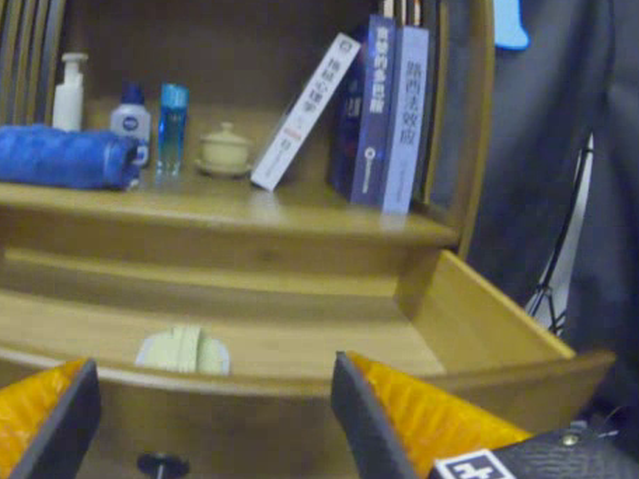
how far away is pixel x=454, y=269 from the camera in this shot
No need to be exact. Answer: 450 mm.
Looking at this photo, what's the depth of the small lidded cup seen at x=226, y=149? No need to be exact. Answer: 631 mm.
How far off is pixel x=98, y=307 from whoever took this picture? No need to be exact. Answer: 424 mm.
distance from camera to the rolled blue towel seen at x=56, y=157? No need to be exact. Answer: 407 mm.
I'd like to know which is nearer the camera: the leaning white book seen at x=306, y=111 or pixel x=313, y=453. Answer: Pixel x=313, y=453.
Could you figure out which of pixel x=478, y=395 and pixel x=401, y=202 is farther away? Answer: Pixel x=401, y=202.
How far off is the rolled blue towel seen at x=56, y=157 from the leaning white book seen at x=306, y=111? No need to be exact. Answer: 319 mm.
